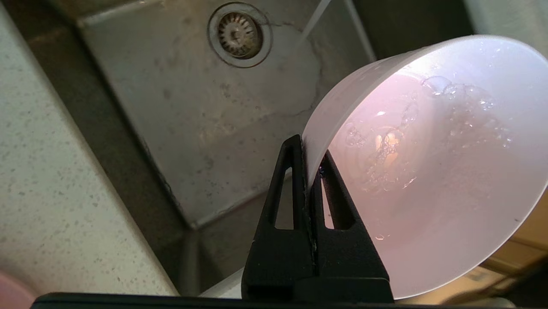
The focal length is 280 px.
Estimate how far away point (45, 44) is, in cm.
28.3
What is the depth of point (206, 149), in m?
0.486
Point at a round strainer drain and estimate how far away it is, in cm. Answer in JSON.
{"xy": [238, 28], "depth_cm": 50.3}
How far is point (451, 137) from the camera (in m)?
0.163
